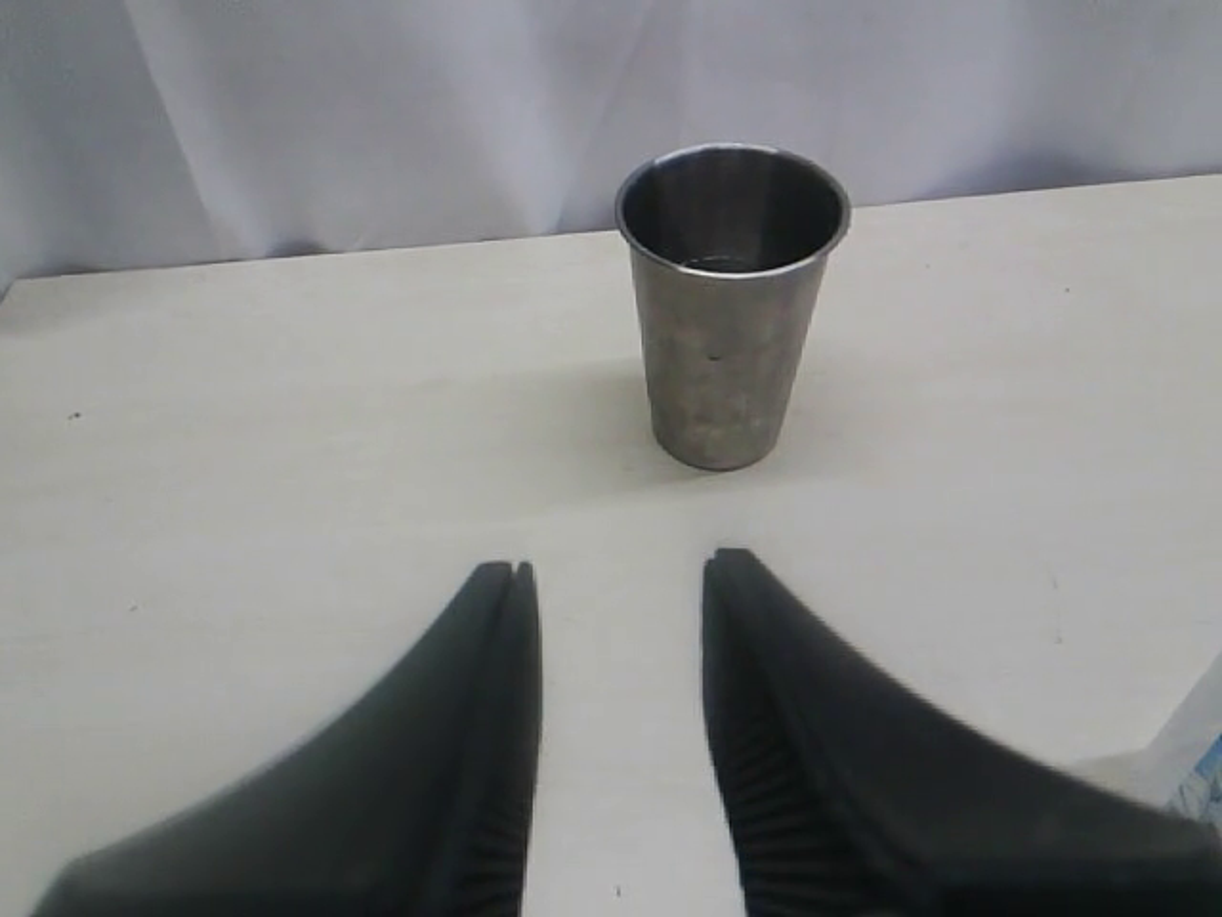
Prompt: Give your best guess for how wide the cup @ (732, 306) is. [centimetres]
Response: 7.3 centimetres

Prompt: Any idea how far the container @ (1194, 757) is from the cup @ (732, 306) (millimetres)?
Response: 201 millimetres

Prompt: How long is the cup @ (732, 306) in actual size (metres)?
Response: 0.135 metres

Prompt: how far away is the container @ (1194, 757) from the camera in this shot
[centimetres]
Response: 28.3 centimetres

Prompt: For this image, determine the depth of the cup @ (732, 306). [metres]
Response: 0.344 metres

